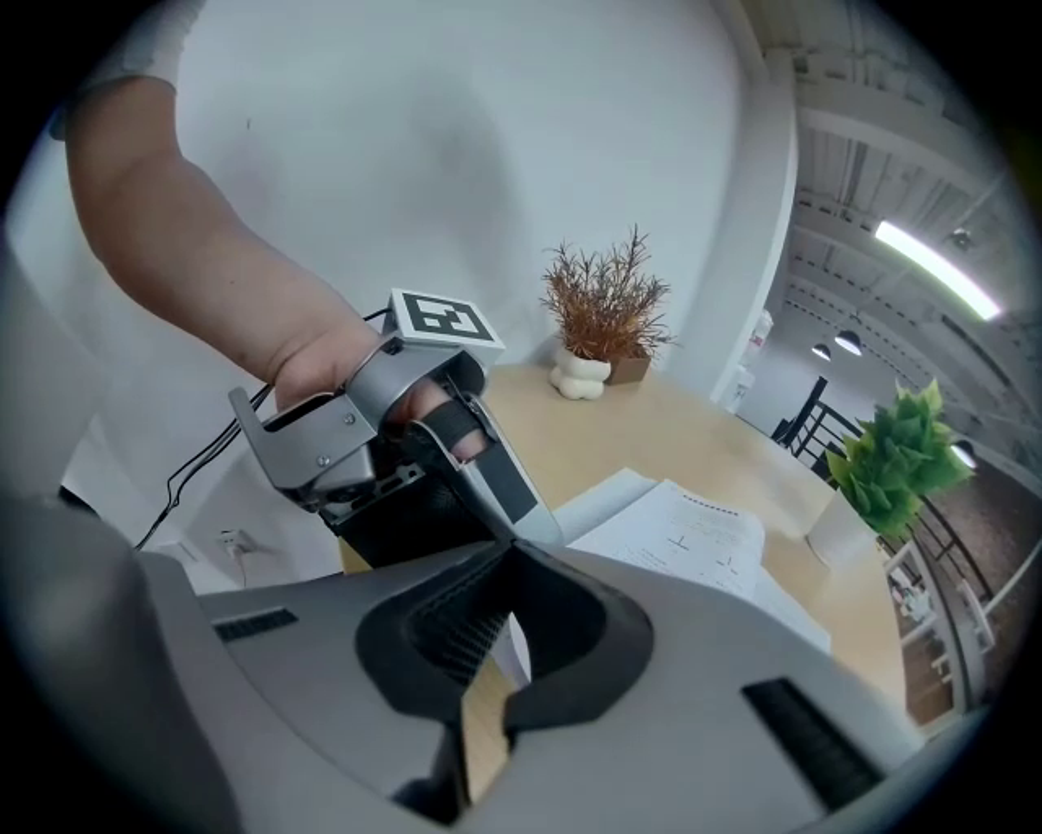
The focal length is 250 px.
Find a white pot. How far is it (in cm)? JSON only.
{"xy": [577, 378], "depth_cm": 43.6}
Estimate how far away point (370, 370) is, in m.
0.097
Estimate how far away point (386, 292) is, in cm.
34.4
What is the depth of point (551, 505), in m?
0.234
